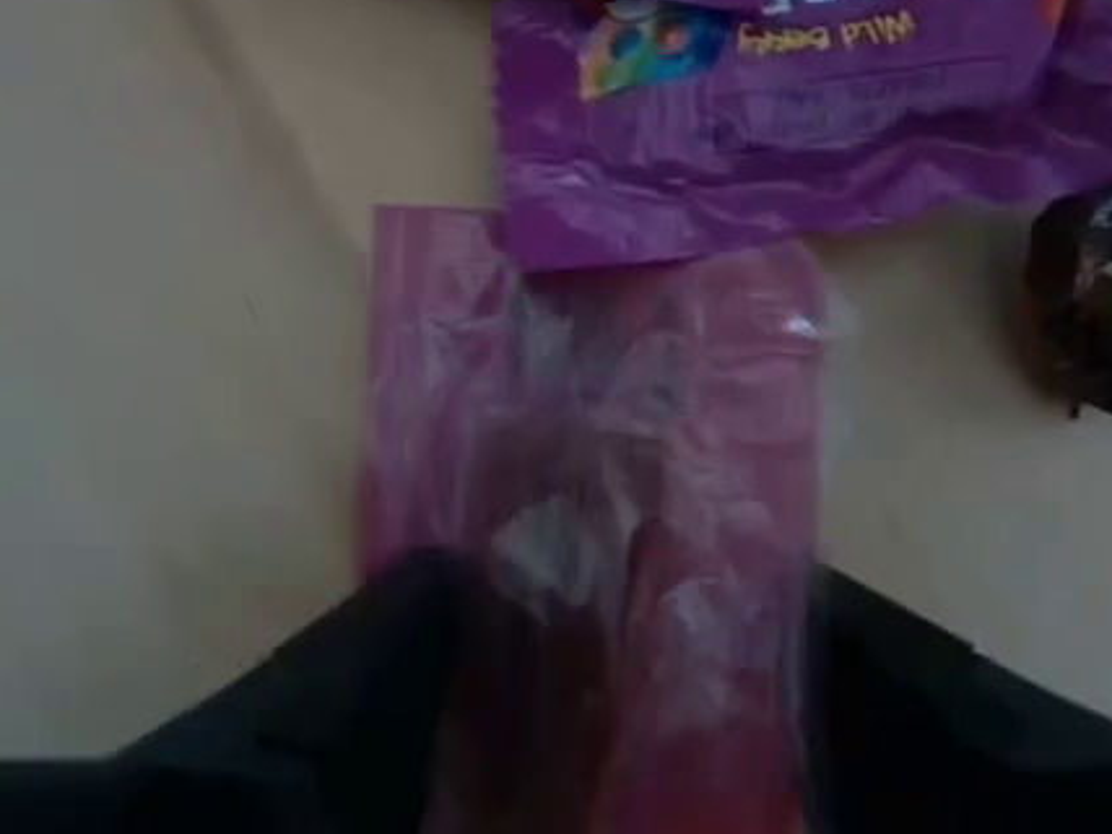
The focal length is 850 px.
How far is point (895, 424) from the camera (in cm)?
11.1
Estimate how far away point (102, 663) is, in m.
0.11
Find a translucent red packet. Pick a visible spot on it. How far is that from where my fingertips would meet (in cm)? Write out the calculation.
Where the fingertips would meet: pixel (581, 578), depth ~ 10.9 cm
Translucent red packet: pixel (609, 492), depth ~ 9.2 cm
Ahead = object depth - fingertip depth = 9.2 - 10.9 = -1.7 cm
Right of the fingertips ~ 0.1 cm
Down from the fingertips ~ -1.2 cm
Straight-line distance = sqrt(ahead**2 + right**2 + down**2) = sqrt((-1.7)**2 + 0.1**2 + (-1.2)**2) = 2.1 cm
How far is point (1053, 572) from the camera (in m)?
0.11
